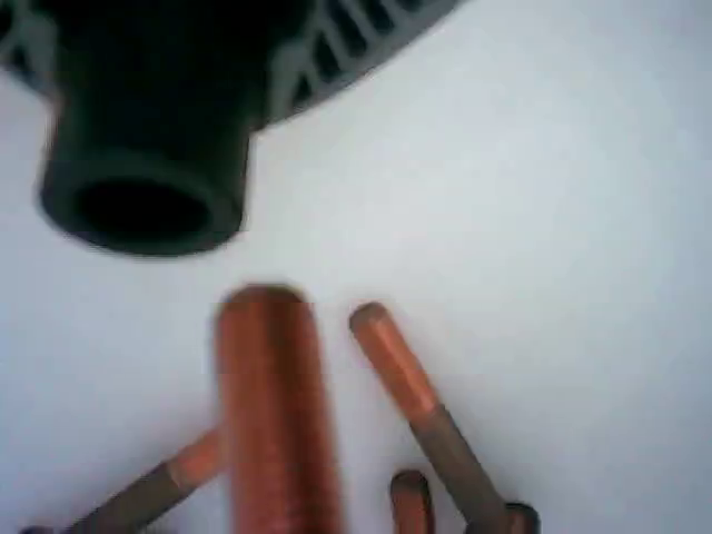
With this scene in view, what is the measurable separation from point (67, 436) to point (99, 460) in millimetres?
18

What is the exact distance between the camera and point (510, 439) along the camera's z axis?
20.9cm

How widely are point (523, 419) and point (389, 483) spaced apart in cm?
6.2

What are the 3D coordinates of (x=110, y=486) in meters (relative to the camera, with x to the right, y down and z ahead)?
(-0.104, 0.088, 0.203)

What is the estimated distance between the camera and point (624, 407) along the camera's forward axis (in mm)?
213

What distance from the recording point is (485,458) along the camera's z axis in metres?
0.206

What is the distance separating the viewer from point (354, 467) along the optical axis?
20.5 centimetres

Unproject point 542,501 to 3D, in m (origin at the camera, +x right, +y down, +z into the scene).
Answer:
(0.069, 0.092, 0.199)

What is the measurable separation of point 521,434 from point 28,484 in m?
0.203

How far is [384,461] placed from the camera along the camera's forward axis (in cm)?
20.6

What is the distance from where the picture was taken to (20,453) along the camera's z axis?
208 mm

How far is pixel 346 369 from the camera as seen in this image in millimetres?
220

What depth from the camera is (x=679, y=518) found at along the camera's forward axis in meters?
0.194
